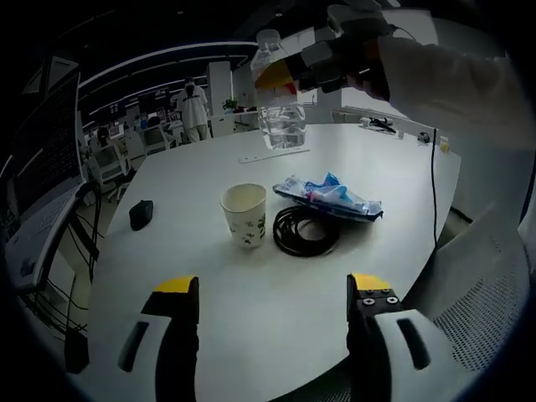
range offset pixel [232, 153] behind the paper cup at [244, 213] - 49 cm
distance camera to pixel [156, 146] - 216 cm
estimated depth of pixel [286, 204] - 37 cm
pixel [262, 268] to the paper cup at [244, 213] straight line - 8 cm
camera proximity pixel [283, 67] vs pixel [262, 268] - pixel [283, 67]
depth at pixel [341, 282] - 21 cm
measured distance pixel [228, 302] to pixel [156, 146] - 276 cm
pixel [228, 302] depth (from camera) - 19 cm
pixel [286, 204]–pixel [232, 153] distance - 44 cm
